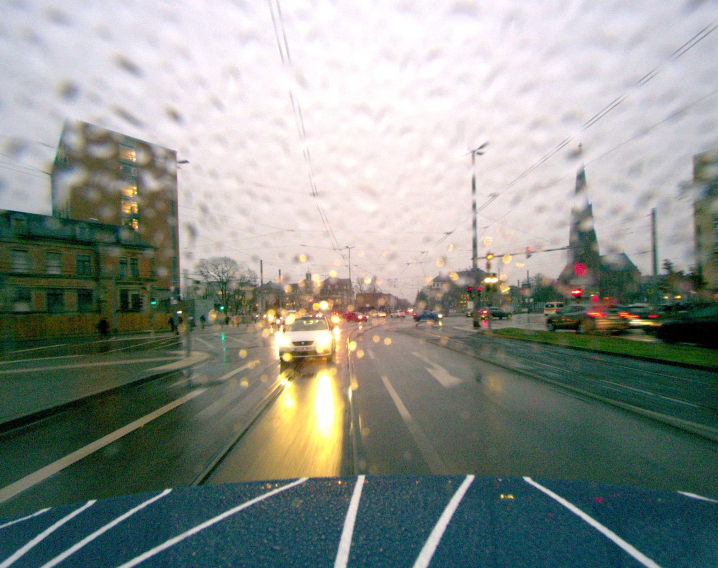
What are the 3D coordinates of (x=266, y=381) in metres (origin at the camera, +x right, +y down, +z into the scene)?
(-2.33, 2.46, 8.00)

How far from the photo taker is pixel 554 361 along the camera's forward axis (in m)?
9.10

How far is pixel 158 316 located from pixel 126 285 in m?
6.42

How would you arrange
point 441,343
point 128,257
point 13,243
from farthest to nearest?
point 128,257 → point 13,243 → point 441,343

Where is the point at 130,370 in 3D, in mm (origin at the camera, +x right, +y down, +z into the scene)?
(-7480, 2847, 10465)

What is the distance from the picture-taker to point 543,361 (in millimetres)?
9267

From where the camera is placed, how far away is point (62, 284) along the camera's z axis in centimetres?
3821

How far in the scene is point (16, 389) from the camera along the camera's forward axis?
7681 mm

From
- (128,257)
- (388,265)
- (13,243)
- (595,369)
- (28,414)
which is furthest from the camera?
(128,257)

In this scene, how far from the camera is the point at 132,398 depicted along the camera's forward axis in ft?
22.8

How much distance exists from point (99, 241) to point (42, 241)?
5.08 metres

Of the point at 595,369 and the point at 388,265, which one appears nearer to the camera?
the point at 595,369

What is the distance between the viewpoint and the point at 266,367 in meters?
10.2

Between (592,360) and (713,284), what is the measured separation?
56.7 metres

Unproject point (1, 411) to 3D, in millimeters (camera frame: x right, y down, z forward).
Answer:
(-6519, 2347, 5791)

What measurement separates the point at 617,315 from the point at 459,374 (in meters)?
11.4

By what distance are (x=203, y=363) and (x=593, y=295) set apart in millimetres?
53120

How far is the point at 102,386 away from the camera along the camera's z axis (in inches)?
308

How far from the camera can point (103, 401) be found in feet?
21.9

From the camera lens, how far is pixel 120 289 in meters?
41.4

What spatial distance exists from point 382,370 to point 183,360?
8524mm

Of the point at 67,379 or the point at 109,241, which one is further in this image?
the point at 109,241
